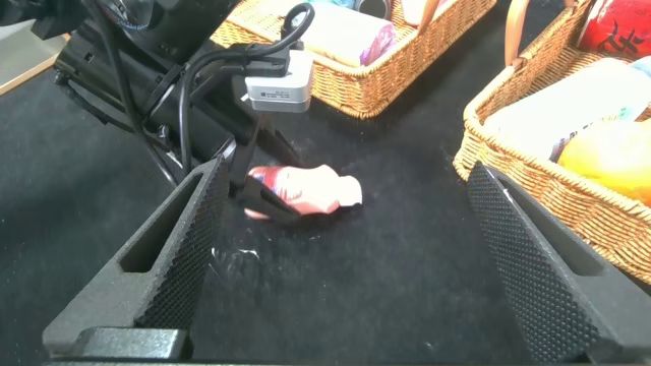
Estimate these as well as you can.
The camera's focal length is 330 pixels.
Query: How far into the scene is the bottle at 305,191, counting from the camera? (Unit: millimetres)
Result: 307 mm
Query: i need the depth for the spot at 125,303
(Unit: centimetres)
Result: 7.2 cm
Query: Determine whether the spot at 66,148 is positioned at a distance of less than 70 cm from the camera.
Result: yes
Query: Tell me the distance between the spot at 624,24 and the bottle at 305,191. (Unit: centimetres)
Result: 36.3 cm
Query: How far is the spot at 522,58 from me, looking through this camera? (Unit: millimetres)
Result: 302 mm
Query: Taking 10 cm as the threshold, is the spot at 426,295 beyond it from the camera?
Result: yes
